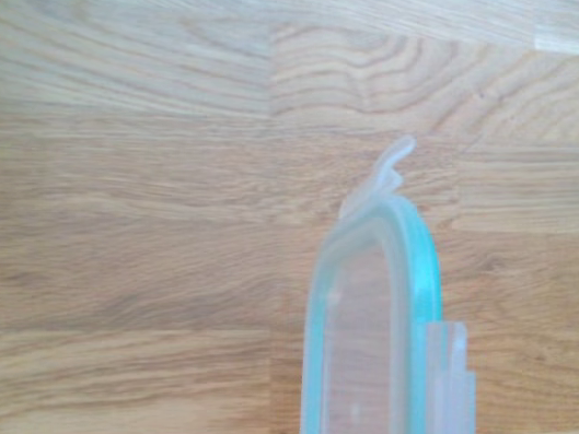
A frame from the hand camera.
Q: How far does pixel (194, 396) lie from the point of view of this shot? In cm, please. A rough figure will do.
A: 30 cm
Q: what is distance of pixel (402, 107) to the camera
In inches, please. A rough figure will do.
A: 13 in
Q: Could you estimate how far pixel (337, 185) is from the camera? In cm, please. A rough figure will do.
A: 32 cm
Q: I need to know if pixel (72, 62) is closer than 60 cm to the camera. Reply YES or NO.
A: YES
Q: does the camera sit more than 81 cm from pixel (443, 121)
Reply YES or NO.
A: NO
